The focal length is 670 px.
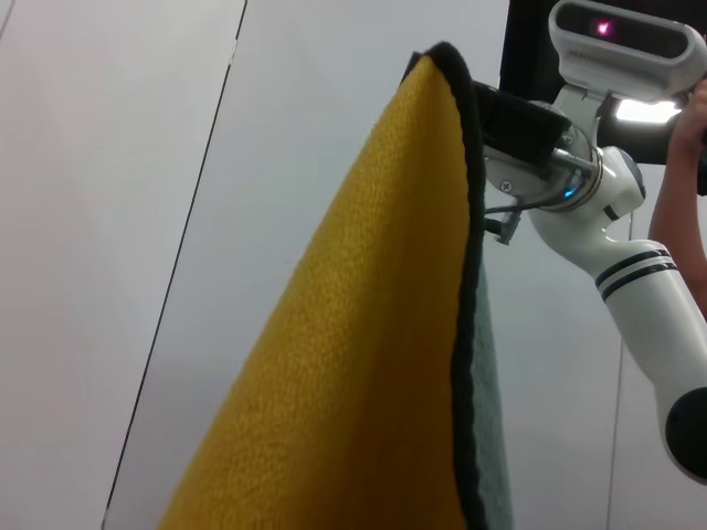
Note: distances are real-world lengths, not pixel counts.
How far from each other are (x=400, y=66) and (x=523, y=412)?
76.9cm

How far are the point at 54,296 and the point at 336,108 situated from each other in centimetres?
48.1

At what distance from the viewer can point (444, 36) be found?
0.99m

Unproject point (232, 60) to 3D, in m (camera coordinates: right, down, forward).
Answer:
(-0.167, -0.307, 0.995)

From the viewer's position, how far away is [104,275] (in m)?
0.74

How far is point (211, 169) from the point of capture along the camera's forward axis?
940mm

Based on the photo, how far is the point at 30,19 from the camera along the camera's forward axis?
1.923ft

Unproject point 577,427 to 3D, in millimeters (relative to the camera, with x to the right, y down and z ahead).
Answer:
(465, 322, 1367)

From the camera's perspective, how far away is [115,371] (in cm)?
78.0

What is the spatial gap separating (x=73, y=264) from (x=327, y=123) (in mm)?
422

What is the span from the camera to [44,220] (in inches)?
24.92

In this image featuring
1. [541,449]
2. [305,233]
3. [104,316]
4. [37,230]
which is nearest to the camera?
[37,230]

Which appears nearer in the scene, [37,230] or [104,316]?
[37,230]

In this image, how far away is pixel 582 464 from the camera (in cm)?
134.2

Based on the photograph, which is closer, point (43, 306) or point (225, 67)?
point (43, 306)

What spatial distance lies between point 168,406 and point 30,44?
44.7cm

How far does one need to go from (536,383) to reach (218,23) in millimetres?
935

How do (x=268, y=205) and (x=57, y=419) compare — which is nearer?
(x=57, y=419)

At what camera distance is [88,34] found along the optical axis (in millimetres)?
667

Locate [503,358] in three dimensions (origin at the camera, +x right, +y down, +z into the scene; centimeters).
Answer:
(33.1, 19.1, 142.5)

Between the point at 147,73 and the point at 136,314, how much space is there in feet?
0.93

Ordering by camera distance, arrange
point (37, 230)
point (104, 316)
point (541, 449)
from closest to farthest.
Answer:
point (37, 230) → point (104, 316) → point (541, 449)

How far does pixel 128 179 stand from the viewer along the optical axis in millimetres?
766
